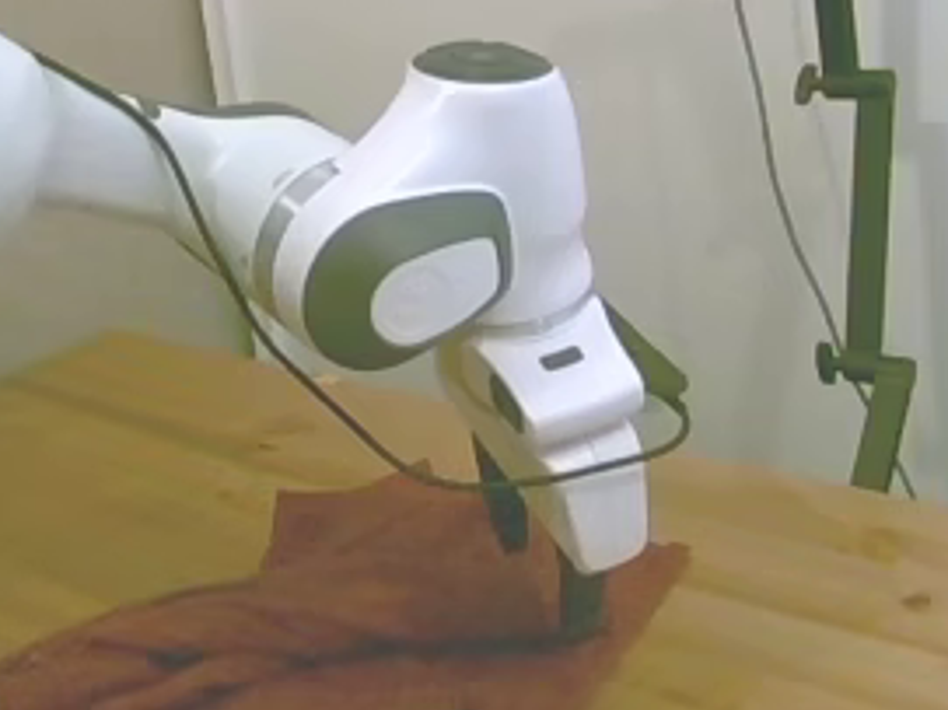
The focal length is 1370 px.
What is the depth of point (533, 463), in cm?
71.2
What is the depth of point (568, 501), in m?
0.66
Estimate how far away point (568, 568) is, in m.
0.73
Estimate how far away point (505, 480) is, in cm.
82.3
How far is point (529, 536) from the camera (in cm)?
84.7
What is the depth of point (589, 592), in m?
0.75
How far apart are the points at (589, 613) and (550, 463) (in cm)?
14.5
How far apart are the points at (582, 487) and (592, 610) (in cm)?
13.3
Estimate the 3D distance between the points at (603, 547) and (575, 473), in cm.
4.4
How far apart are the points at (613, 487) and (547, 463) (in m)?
0.03
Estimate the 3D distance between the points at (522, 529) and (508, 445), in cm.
12.3
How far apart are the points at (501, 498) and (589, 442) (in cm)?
17.6
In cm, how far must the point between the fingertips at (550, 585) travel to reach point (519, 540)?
4.0
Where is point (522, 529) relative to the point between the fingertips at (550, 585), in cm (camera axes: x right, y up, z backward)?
-1.2, 2.5, -3.0
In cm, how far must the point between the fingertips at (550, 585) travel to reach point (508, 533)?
4.2
